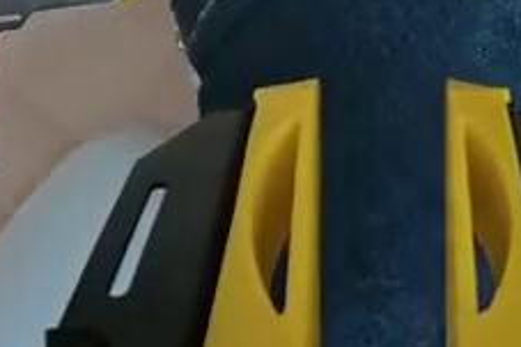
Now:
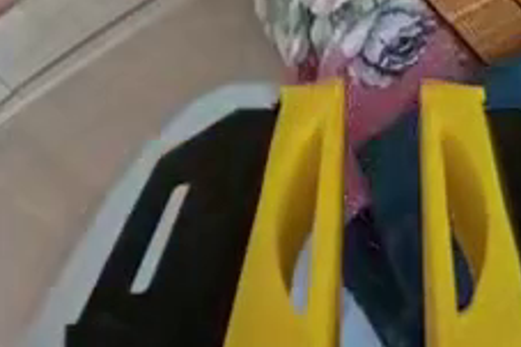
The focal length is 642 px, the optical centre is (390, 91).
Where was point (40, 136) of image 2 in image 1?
out of view
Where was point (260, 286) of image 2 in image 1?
moved
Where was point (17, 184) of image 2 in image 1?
out of view
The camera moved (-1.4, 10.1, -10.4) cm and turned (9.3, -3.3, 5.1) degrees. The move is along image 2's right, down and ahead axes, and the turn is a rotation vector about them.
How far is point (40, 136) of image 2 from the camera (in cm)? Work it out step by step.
Same point in image 1: out of view, so can't triangulate
Estimated depth ~ 159.2 cm
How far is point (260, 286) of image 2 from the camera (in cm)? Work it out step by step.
Same point in image 1: it moved, so can't triangulate
Estimated depth ~ 7.8 cm
